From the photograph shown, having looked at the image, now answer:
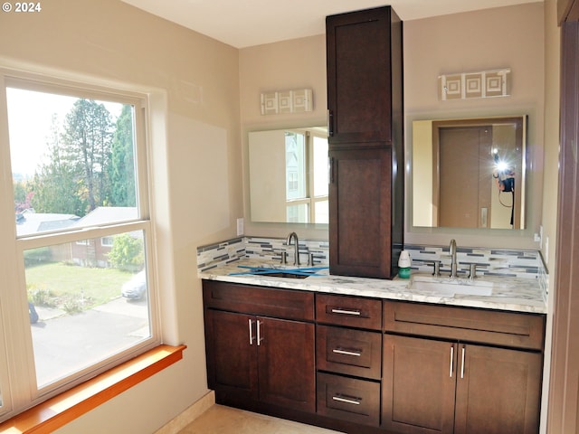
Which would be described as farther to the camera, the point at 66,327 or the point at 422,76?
the point at 422,76

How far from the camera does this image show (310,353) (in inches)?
110

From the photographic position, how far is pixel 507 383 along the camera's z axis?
234 cm

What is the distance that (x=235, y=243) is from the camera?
3432mm

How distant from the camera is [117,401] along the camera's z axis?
8.01 ft

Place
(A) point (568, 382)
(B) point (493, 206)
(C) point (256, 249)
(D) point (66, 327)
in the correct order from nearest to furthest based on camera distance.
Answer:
(A) point (568, 382) < (D) point (66, 327) < (B) point (493, 206) < (C) point (256, 249)

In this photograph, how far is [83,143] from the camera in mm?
2373

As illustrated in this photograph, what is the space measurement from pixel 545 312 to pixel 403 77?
160 centimetres

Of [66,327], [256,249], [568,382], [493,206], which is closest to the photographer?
[568,382]

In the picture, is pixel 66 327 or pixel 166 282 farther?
pixel 166 282

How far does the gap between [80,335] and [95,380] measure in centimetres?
24

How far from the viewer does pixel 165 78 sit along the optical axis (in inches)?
107

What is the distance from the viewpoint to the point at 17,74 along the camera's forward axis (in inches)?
80.4

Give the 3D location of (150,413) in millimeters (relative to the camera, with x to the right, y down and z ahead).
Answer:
(-795, 1126, 2678)

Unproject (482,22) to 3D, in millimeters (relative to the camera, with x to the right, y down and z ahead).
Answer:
(1130, -1140, 2736)

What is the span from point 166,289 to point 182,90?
47.8 inches

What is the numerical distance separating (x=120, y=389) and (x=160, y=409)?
0.43m

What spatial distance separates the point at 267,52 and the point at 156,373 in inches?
88.6

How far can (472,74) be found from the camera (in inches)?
109

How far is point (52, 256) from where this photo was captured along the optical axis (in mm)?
2215

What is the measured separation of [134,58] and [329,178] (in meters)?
1.29

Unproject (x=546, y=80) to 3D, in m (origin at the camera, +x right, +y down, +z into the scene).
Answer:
(1.39, -0.74, 2.53)

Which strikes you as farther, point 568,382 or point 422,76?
point 422,76
